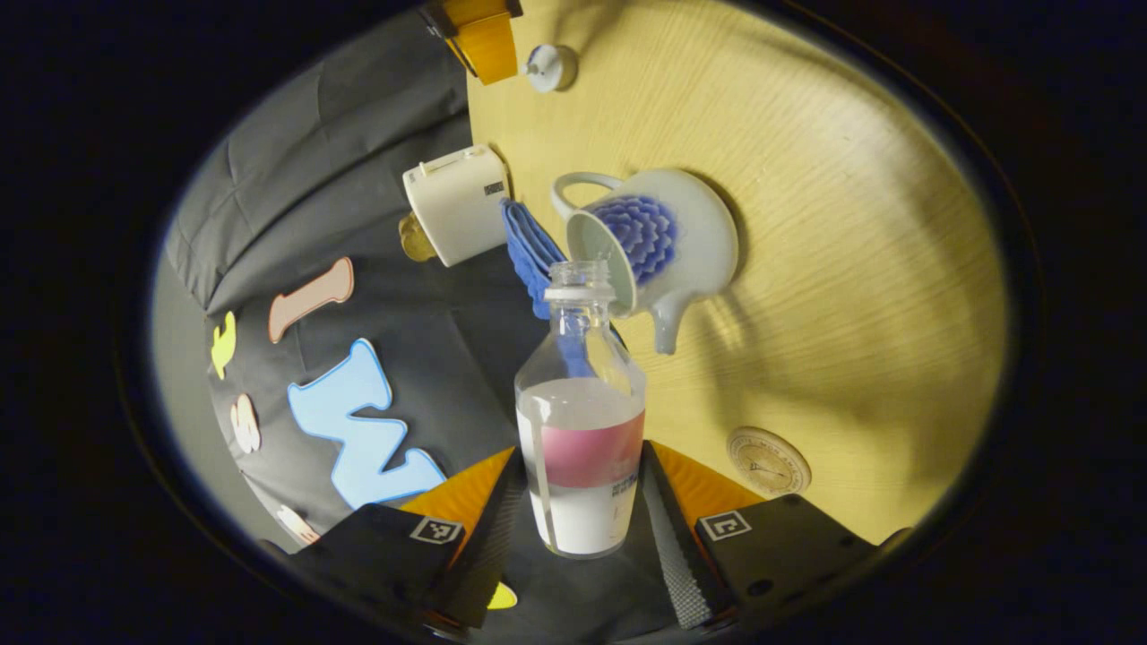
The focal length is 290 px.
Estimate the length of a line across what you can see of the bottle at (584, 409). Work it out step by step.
Physical size ≈ 5.0 cm
Edge pixels: (517, 415), (644, 404)
Size in pixels = √((644 - 517)² + (415 - 404)²) = 127 px
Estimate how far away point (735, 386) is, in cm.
18.7
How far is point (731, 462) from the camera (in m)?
0.229
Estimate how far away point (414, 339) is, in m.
0.496
